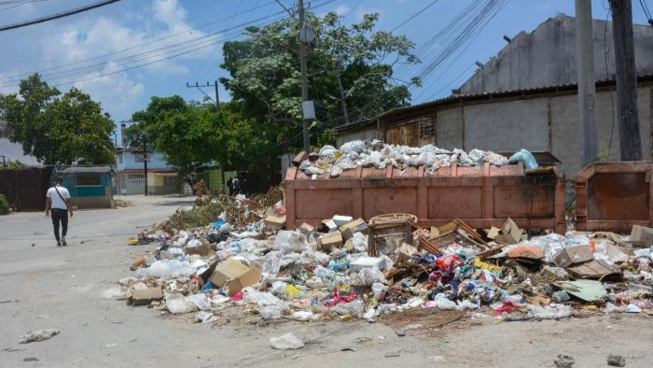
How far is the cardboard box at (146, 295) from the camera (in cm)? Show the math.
Edge pixels: (130, 297), (163, 293)
True span ~ 40.9 cm
Span in pixels = sqrt((163 - 130)**2 + (297 - 293)**2) = 33 px
Focal length ~ 570 px
Distance = focal length * true span / span in pixels = 570 * 40.9 / 33 = 706.5 cm
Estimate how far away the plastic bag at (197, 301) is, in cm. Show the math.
Edge pixels: (192, 294), (209, 309)
True span ~ 27.1 cm
Span in pixels = sqrt((209 - 192)**2 + (309 - 294)**2) = 23 px
Distance = focal length * true span / span in pixels = 570 * 27.1 / 23 = 671.6 cm
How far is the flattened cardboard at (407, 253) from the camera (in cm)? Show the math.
Edge pixels: (397, 250), (417, 250)
True span ~ 26.5 cm
Span in pixels = 417 - 397 = 20 px
Distance = focal length * true span / span in pixels = 570 * 26.5 / 20 = 755.2 cm
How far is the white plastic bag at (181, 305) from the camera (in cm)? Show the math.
Edge pixels: (165, 307), (196, 305)
True span ~ 35.5 cm
Span in pixels = sqrt((196 - 165)**2 + (307 - 305)**2) = 31 px
Distance = focal length * true span / span in pixels = 570 * 35.5 / 31 = 652.7 cm
